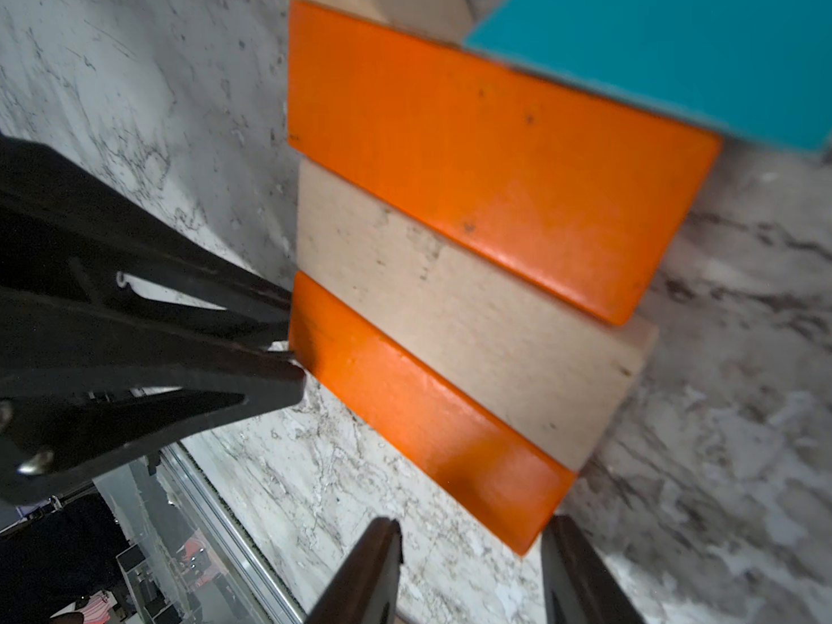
Prompt: Relative to the gripper, where exactly is the orange bar at (485, 465): left/right, above/below, ahead/behind? No need to be exact.
Response: Right by 0.00 m, up by 0.03 m, back by 0.00 m

